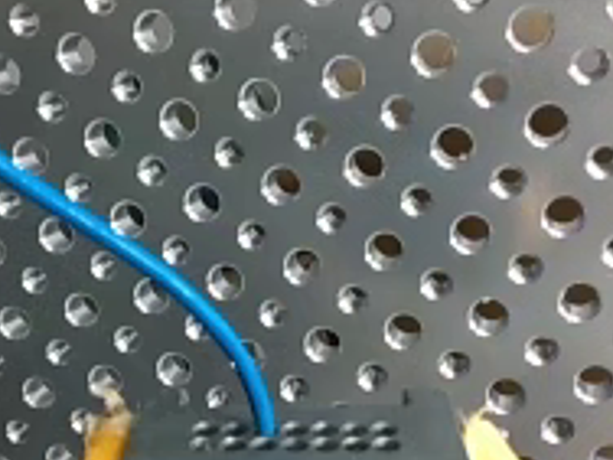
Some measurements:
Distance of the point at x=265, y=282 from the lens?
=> 0.236 meters
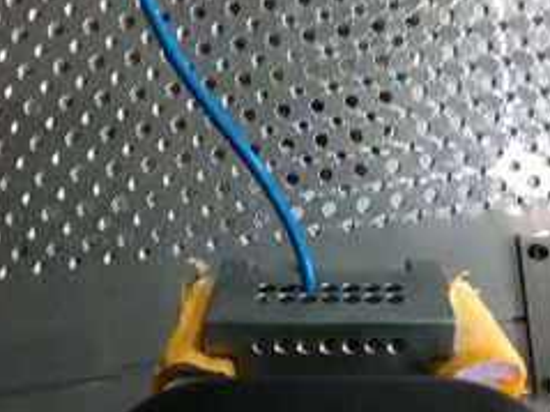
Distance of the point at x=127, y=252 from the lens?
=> 0.407 meters
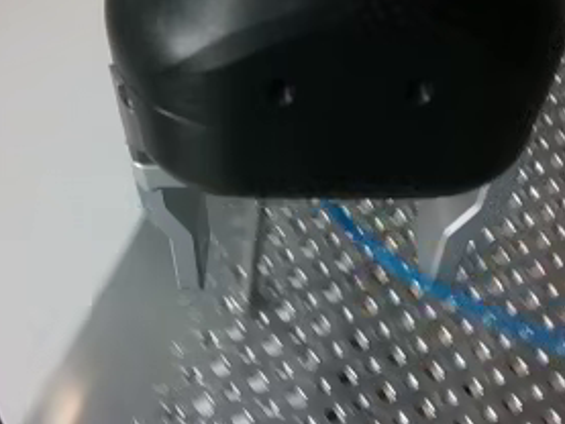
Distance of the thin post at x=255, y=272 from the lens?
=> 0.298 meters
